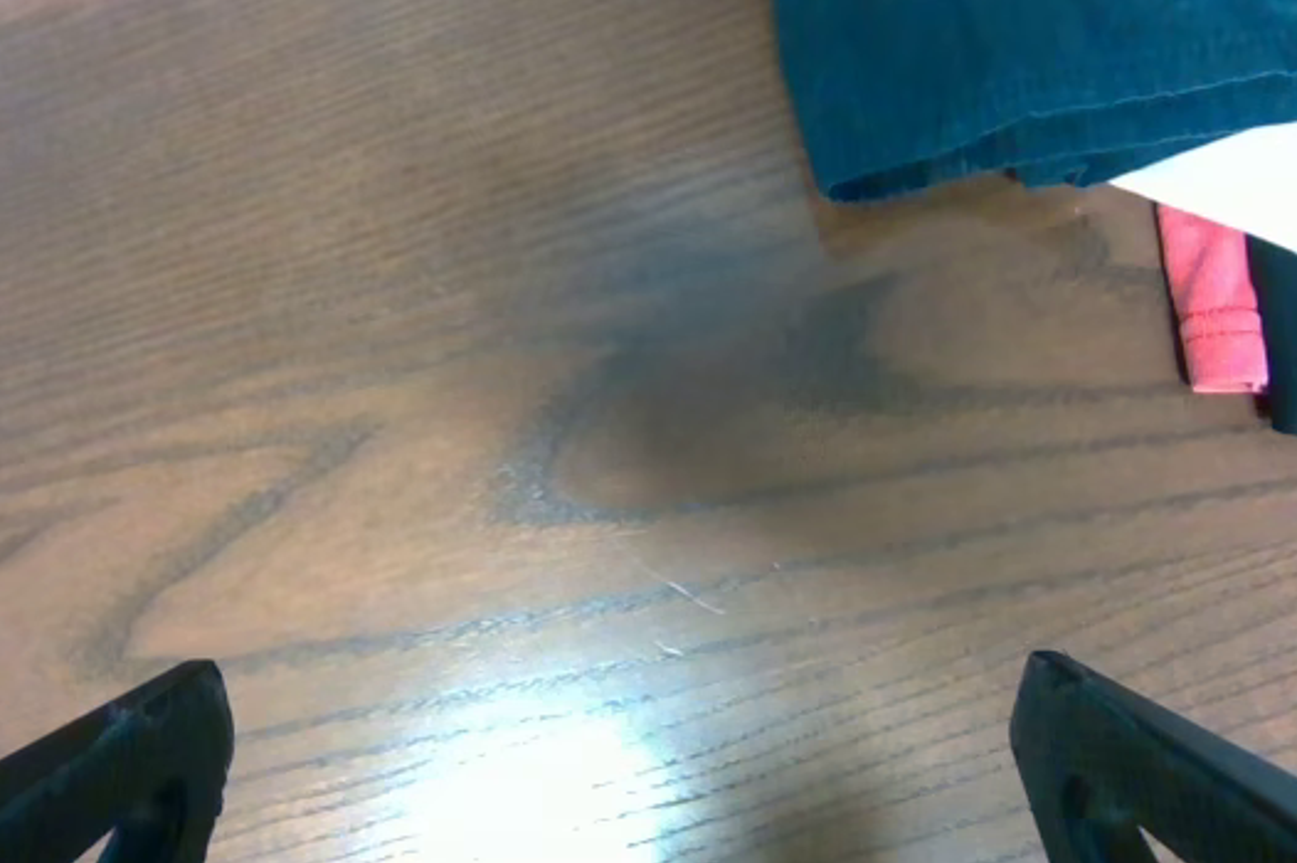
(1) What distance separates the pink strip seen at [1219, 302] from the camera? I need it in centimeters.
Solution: About 20.5 cm.
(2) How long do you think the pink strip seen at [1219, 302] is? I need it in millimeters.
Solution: About 47 mm.
